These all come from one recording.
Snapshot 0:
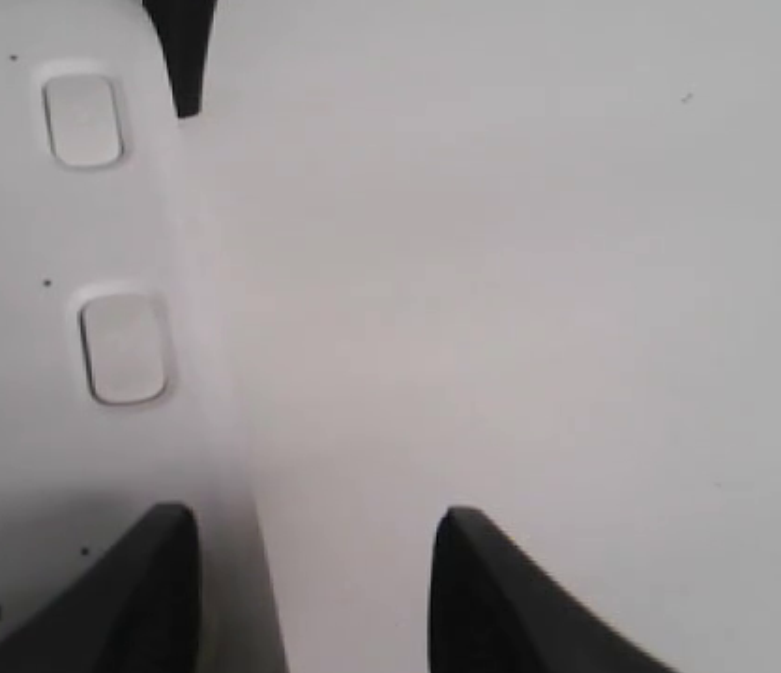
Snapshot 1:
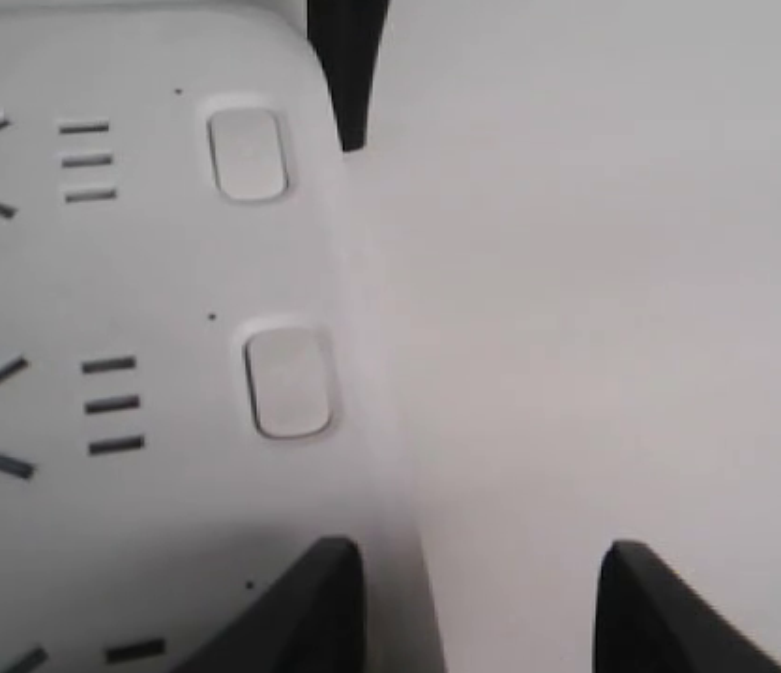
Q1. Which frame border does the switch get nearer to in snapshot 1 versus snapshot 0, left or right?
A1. right

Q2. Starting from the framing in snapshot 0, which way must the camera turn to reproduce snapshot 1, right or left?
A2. left

